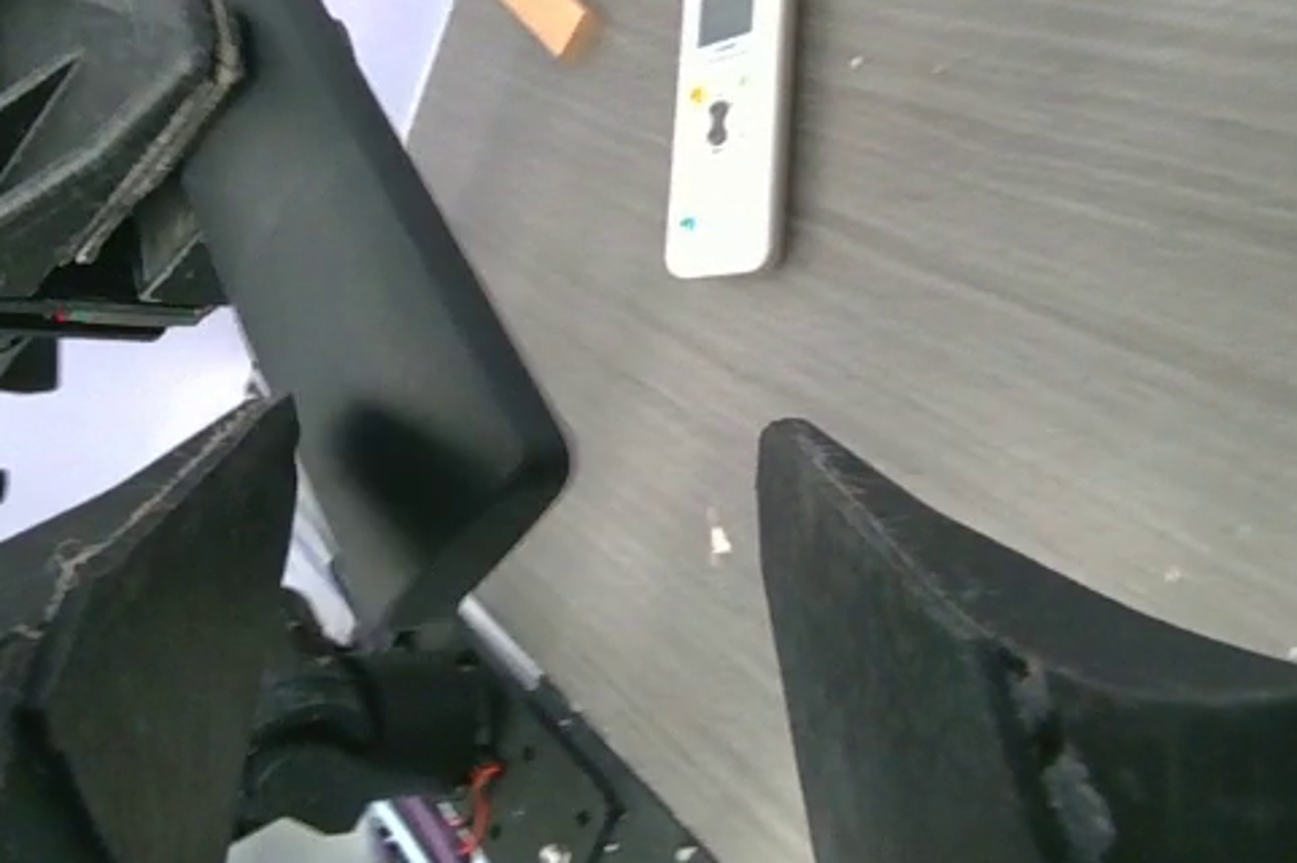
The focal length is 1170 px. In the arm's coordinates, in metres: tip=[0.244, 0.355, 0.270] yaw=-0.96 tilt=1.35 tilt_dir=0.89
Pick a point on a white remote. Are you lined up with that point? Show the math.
White remote: pixel (734, 84)
Spot straight below the gripper: (522, 437)
Gap right in the picture ≈ -0.146 m (measured parallel to the ground, though from here the point appears right of the landing spot)
Gap up in the picture ≈ 0.196 m
Picture right, in the arm's axes = (cos(yaw), sin(yaw)) = (cos(-0.96), sin(-0.96)) = (0.574, -0.819)
Picture up, in the arm's axes = (-sin(yaw), cos(yaw)) = (0.819, 0.574)
Move = gap right · picture right + gap up · picture up = -0.146 · (0.574, -0.819) + 0.196 · (0.819, 0.574) = (0.077, 0.232) m
New position = tip + move = (0.244, 0.355) + (0.077, 0.232) = (0.321, 0.587) m
Length of the move = √(0.077² + 0.232²) = 0.244 m
Lined up (within 0.02 m)? 0.244 ≥ 0.02, so no
